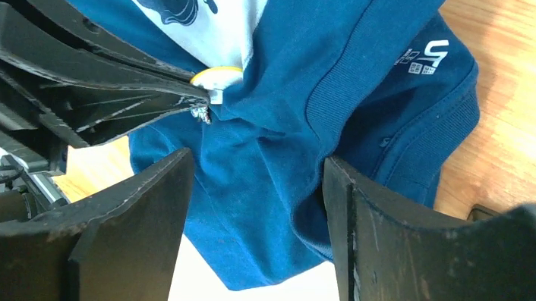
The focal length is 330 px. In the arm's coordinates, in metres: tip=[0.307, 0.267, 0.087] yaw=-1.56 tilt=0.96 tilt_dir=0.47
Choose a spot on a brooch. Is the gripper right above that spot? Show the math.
Brooch: pixel (218, 77)
Where the gripper would land: (302, 144)
Error right in the image ≈ -0.049 m
Error up in the image ≈ 0.040 m
Image right, in the arm's axes = (cos(yaw), sin(yaw)) = (cos(-1.56), sin(-1.56)) = (0.011, -1.000)
Image up, in the arm's axes = (-sin(yaw), cos(yaw)) = (1.000, 0.011)
Move = error right × image right + error up × image up = -0.049 × (0.011, -1.000) + 0.040 × (1.000, 0.011) = (0.039, 0.049) m
Goal = tip + move = (0.307, 0.267) + (0.039, 0.049) = (0.346, 0.316) m
Distance to move = √(0.039² + 0.049²) = 0.063 m
Lined up (within 0.02 m)? 0.063 ≥ 0.02, so no
